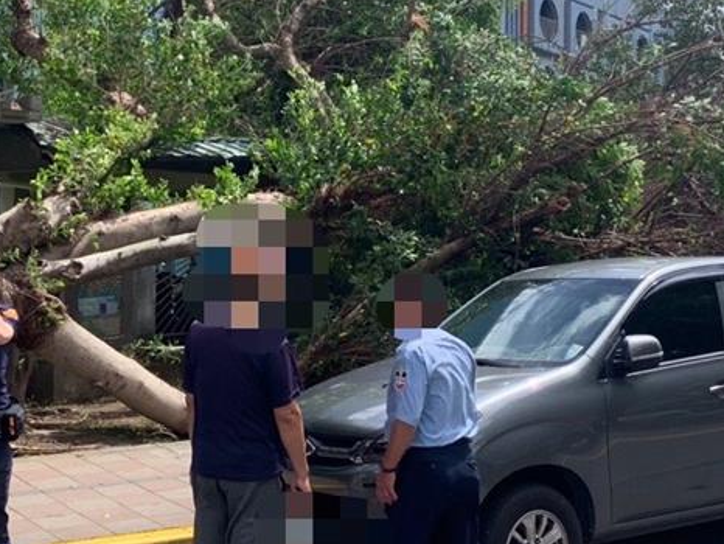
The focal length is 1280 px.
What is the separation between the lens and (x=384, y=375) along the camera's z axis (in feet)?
22.2

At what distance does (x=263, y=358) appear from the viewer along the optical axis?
4.85 meters

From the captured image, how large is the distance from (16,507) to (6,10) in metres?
6.97

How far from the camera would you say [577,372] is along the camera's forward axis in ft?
20.7

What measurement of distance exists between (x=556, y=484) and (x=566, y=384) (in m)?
0.48

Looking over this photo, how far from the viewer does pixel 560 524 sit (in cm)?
609

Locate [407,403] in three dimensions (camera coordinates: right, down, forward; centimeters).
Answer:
(18, 52, 508)

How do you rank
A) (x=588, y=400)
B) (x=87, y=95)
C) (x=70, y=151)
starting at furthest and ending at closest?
(x=87, y=95), (x=70, y=151), (x=588, y=400)

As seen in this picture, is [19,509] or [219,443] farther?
[19,509]

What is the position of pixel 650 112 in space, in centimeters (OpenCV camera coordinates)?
(247, -137, 1086)

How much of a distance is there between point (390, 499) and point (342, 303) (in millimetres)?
5816

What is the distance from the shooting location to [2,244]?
32.6ft

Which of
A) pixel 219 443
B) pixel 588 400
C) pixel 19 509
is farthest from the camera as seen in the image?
pixel 19 509

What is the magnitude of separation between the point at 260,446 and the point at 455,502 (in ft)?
2.80

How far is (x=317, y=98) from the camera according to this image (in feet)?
38.5

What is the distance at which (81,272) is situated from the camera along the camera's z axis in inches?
393

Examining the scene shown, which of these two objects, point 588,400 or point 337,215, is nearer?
point 588,400

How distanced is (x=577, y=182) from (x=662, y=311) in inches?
176

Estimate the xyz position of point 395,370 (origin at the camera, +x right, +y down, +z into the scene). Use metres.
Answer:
(0.14, 0.39, 5.15)

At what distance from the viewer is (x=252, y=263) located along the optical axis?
16.2 ft

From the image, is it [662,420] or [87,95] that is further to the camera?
[87,95]

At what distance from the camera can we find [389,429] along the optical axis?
5.13m

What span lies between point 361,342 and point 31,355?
270 cm
